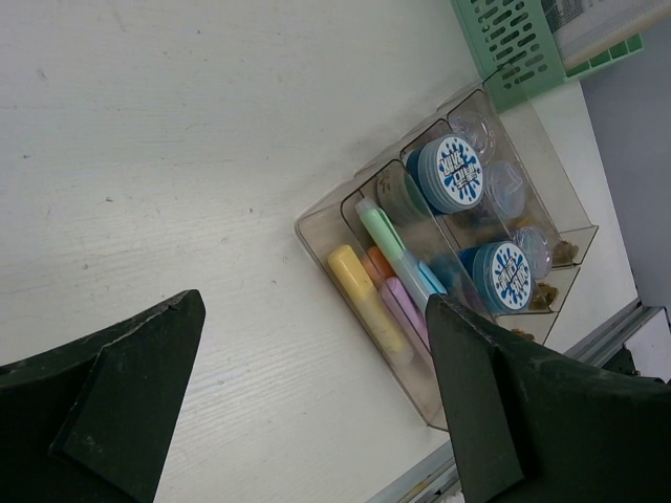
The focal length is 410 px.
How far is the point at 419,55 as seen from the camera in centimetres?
44.8

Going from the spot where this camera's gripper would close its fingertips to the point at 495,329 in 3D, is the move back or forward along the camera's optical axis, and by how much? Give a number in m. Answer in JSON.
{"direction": "back", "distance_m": 0.044}

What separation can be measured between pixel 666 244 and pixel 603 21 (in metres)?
0.49

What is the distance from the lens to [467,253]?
14.75 inches

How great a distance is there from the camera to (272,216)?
0.31 m

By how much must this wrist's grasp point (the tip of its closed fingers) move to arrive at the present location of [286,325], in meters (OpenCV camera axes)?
(-0.025, 0.035, 0.158)

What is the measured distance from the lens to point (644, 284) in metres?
0.74

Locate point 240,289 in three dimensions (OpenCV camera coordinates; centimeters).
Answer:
(-6.2, 2.4, 29.1)

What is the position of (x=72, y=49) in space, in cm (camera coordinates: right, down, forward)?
(-15.7, -12.7, 25.1)

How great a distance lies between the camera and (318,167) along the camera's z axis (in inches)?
13.63

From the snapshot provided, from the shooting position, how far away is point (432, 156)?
1.066ft

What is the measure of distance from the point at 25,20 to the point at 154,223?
137mm

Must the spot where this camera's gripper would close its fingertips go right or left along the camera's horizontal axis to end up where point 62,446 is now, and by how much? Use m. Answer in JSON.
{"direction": "left", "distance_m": 0.043}

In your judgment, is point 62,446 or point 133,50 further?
point 133,50

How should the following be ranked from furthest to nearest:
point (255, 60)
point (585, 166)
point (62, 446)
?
1. point (585, 166)
2. point (255, 60)
3. point (62, 446)

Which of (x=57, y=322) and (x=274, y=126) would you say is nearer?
(x=57, y=322)

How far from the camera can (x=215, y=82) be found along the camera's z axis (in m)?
0.30

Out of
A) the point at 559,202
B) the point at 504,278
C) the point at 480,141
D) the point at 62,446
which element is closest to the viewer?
the point at 62,446

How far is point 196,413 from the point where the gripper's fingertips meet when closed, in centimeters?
16.1

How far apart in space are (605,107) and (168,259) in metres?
0.80

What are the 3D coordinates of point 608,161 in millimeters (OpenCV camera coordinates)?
(510, -170, 739)

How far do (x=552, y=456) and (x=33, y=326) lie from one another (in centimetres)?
25.0

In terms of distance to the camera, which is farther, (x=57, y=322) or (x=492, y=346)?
(x=57, y=322)

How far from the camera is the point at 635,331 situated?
66.1 centimetres

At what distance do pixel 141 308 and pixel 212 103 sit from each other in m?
0.15

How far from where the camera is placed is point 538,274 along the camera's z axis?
42.2cm

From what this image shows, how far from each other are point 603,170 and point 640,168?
3.09 inches
